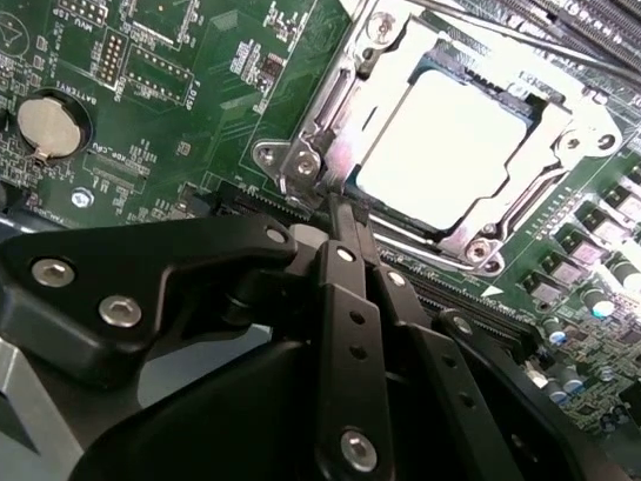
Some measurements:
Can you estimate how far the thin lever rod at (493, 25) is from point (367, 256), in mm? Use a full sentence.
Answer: distance from point (367, 256) to the thin lever rod at (493, 25) is roughly 74 millimetres
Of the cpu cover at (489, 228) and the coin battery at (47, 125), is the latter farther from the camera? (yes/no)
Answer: no
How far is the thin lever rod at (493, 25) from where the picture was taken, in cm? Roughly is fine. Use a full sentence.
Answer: Looking through the camera, the thin lever rod at (493, 25) is about 13 centimetres away.
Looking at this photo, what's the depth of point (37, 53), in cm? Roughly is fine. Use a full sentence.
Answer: From the viewpoint of this photo, point (37, 53) is 14 centimetres away.
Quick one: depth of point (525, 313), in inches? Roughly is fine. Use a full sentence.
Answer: The z-distance from the camera to point (525, 313) is 8 inches.
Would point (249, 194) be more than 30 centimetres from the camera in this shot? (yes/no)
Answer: no
